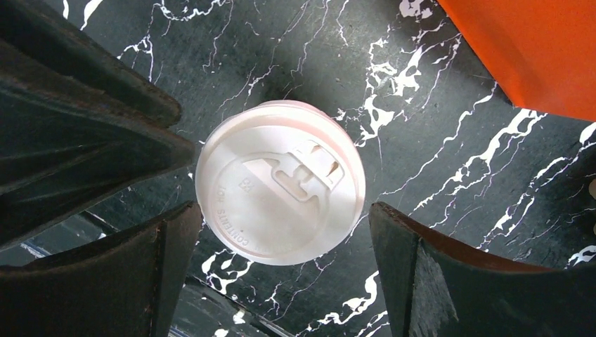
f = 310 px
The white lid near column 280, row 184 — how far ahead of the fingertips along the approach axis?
0.3 inches
